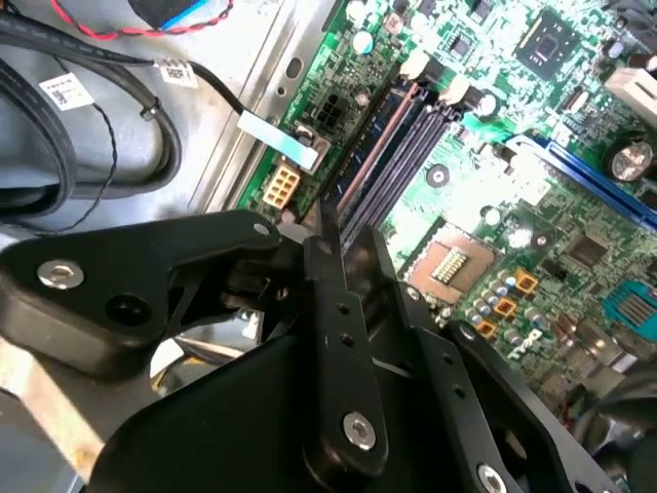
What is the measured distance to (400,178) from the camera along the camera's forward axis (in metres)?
0.196

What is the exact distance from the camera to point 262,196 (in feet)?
0.653

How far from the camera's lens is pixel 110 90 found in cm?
18.4

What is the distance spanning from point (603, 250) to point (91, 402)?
0.842 feet

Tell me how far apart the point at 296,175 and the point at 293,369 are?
119mm

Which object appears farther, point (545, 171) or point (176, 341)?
point (176, 341)

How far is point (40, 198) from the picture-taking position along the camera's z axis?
0.181 metres

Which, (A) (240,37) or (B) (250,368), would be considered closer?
(B) (250,368)

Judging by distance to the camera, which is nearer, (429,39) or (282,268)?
(282,268)

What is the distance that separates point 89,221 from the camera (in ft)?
0.693

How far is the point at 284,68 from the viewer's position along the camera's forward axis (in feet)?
0.604

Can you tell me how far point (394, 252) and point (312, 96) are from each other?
0.301 feet

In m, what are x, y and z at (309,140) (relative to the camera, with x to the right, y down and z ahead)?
(-0.008, -0.045, 0.172)

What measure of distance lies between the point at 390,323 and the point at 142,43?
0.526 ft

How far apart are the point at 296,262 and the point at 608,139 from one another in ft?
0.604

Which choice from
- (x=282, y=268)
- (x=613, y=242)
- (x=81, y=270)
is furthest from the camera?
(x=613, y=242)

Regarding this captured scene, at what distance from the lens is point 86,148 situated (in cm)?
19.5

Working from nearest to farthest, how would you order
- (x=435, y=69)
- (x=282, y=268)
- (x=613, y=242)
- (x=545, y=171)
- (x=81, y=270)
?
(x=81, y=270) → (x=282, y=268) → (x=435, y=69) → (x=545, y=171) → (x=613, y=242)

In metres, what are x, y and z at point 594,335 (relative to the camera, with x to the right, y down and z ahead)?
(0.164, 0.055, 0.246)

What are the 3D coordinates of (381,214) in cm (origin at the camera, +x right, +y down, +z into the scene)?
(2.7, -1.6, 20.4)

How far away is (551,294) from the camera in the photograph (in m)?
0.244

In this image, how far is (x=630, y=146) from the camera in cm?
19.7

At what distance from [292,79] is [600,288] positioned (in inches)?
8.51
